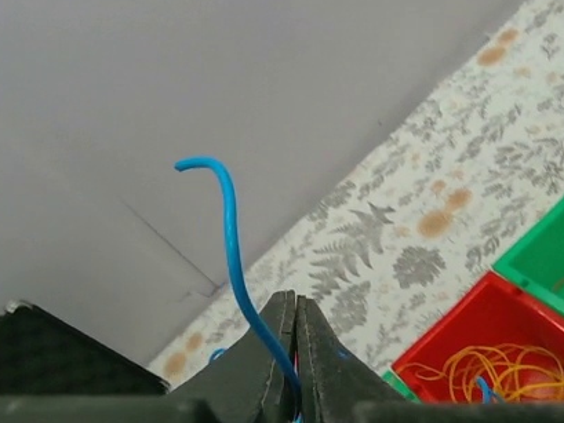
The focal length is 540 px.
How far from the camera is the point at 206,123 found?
674 mm

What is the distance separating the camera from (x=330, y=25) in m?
0.70

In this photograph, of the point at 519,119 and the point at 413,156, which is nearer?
the point at 519,119

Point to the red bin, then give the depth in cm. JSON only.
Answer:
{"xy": [450, 321], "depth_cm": 44.2}

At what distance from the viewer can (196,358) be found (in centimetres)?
70.4

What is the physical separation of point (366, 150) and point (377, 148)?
17 millimetres

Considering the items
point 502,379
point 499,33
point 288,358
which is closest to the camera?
point 288,358

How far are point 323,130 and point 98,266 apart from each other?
0.34m

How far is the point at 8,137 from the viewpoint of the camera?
584 mm

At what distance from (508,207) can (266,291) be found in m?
0.32

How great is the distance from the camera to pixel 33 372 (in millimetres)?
565

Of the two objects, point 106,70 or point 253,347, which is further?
point 106,70

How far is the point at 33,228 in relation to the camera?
0.63 metres

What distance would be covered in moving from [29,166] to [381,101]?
1.516ft

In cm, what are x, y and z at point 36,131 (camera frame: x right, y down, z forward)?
(-26.4, -8.5, 59.5)

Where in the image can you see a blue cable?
(232, 232)

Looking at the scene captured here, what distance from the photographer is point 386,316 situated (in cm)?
57.9

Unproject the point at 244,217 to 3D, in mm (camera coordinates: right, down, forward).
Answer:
(-50, 8, 744)

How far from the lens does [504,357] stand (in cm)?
46.5
